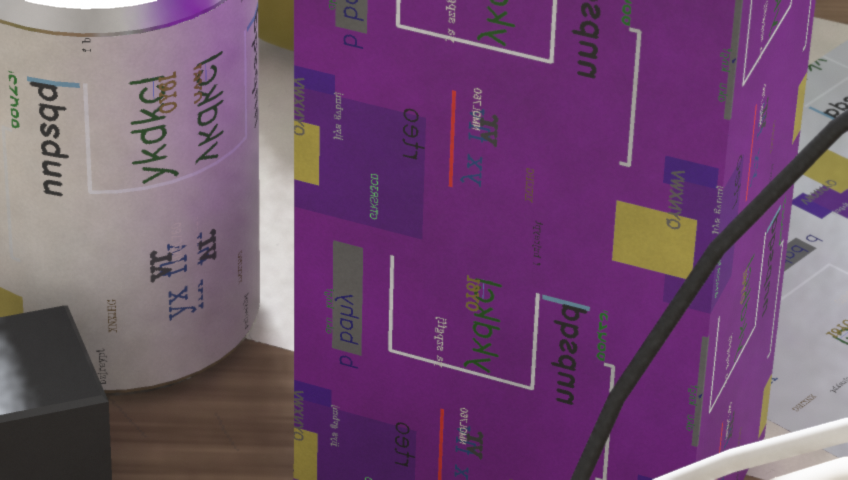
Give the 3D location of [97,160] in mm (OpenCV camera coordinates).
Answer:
(-75, -18, 702)

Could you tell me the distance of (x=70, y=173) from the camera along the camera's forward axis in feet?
2.31

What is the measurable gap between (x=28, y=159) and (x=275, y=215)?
118mm

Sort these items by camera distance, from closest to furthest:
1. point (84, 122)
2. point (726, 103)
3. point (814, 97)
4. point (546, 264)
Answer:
point (726, 103)
point (546, 264)
point (84, 122)
point (814, 97)

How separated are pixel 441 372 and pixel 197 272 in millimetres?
79

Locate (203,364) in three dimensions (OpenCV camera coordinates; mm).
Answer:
(-54, 30, 748)

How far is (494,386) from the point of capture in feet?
2.22

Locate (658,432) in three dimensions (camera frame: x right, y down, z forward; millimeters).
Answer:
(51, 42, 666)

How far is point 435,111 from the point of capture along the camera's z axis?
0.64 m

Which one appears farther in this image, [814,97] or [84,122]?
[814,97]

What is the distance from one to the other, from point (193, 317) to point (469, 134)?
0.12 meters

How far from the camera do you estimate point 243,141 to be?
2.383 feet

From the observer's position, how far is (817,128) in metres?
0.85

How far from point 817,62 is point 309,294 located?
0.810ft

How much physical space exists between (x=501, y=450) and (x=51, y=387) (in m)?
0.10

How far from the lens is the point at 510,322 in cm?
66.5

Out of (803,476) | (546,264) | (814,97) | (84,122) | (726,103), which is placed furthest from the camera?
(814,97)

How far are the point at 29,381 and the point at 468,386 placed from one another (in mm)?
99

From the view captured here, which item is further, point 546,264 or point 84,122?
point 84,122

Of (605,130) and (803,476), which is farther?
(605,130)

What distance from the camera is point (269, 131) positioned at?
84.3 centimetres

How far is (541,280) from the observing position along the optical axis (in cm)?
65.6

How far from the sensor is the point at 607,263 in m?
0.65
